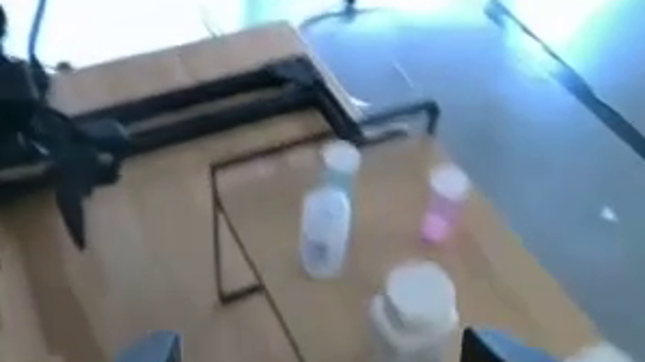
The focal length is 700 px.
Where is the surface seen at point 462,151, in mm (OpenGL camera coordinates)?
(407, 81, -2117)

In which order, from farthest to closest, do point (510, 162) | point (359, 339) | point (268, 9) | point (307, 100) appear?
point (268, 9)
point (510, 162)
point (307, 100)
point (359, 339)

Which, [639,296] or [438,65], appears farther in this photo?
[438,65]

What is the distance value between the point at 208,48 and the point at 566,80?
1.76 metres

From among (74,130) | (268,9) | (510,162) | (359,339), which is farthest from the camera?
(268,9)

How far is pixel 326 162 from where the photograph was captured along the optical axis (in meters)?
0.49

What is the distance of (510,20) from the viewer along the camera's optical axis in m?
2.61

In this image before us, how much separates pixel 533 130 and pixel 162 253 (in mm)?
1737

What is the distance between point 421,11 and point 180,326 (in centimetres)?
216.9

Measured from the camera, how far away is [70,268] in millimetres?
657

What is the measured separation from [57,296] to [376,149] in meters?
0.33

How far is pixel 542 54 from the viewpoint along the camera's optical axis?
248.0cm

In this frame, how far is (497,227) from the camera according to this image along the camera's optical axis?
53.9 centimetres

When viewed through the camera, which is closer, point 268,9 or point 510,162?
point 510,162

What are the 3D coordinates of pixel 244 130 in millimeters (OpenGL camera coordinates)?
(-92, 57, -812)

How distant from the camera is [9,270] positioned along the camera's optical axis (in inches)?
25.55

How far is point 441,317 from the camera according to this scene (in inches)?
15.92

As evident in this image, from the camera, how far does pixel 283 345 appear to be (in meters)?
0.62

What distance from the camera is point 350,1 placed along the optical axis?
8.573 feet

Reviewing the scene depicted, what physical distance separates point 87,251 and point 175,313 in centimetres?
11.8

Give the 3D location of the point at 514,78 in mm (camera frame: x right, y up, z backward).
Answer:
(620, 329, -2378)

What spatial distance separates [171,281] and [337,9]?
205.8 centimetres

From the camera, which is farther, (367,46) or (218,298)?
(367,46)
